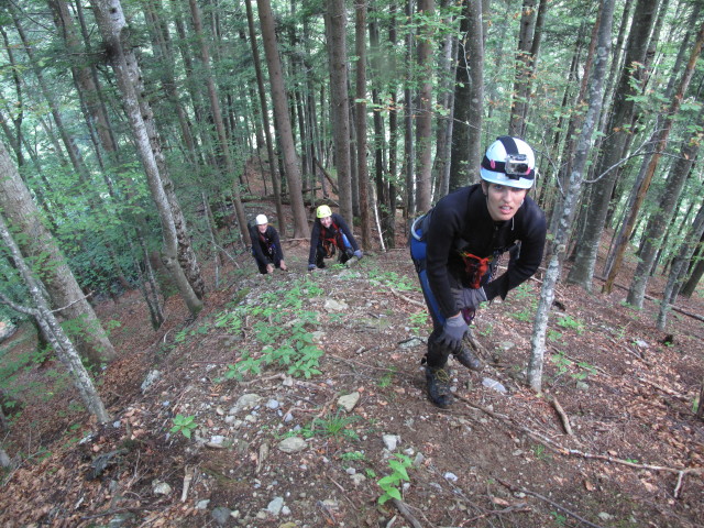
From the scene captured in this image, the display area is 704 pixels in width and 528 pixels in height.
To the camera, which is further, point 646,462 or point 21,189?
point 21,189

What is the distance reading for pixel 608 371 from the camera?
15.4 feet

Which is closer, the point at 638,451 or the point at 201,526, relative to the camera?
the point at 201,526

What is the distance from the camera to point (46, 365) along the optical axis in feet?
42.1

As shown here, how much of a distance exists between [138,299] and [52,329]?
16.5 m

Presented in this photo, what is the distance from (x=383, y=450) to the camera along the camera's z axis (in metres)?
3.15

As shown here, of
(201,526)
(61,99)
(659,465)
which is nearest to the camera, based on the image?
(201,526)

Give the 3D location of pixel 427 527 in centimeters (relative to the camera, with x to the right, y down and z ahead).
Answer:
(55, 193, 255)

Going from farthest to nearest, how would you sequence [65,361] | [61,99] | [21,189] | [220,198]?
[61,99] → [220,198] → [21,189] → [65,361]

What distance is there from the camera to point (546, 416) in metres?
3.62

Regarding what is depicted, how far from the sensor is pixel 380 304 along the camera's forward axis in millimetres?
5992

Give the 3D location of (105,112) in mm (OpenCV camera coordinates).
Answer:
(-7982, -4889, 11234)

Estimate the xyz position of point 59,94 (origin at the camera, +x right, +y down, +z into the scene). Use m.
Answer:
(-12.93, -7.53, 15.39)

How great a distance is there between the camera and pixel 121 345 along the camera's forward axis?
12664 mm

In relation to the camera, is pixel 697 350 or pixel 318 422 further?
pixel 697 350

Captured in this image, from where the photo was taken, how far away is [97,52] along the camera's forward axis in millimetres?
7145

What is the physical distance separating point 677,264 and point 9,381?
14.5 m

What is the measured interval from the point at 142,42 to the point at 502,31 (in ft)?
56.5

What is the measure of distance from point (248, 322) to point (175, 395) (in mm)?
1693

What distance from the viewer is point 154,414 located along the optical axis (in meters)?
3.98

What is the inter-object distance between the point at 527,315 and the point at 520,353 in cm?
169

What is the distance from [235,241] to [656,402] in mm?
16560

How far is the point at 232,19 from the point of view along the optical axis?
17.9m
